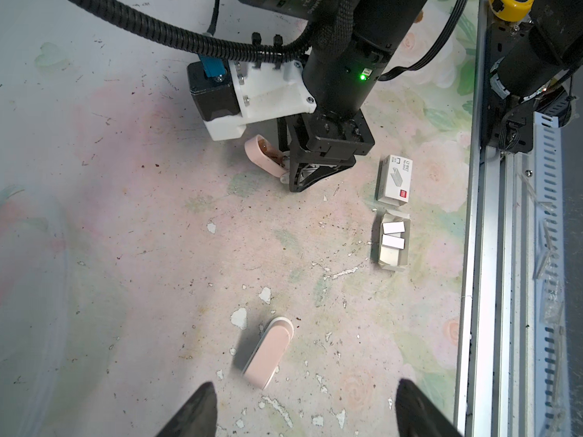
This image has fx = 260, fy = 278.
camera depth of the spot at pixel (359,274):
0.30 meters.
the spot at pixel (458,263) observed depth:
0.31 meters.
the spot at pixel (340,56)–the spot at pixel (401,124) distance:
0.22 meters.
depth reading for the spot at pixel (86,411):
0.25 meters.
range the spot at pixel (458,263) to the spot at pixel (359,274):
0.13 meters.
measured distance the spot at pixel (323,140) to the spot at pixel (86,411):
0.32 meters.
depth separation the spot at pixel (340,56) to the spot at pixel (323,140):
0.03 meters.
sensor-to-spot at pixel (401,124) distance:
0.36 meters.
